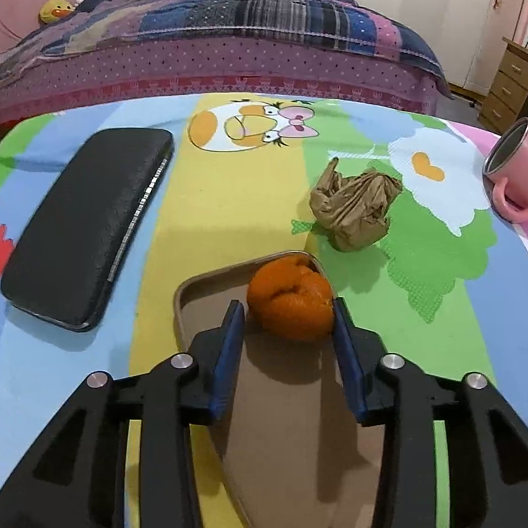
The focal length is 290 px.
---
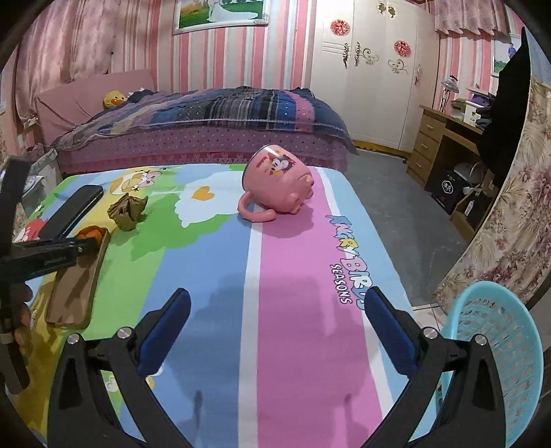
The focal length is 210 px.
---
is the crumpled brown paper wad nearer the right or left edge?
left

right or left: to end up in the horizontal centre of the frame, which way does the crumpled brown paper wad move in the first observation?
left

